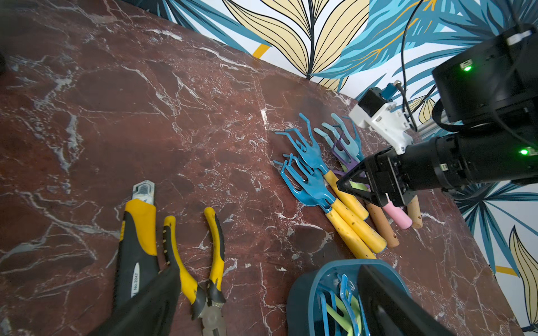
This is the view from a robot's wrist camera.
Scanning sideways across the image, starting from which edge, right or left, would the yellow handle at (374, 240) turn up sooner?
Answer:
Right.
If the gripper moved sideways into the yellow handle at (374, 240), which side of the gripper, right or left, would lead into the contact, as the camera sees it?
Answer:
Right.
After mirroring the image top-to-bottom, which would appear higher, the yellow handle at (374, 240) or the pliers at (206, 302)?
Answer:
The pliers.
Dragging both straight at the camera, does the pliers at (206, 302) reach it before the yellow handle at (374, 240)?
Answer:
Yes.
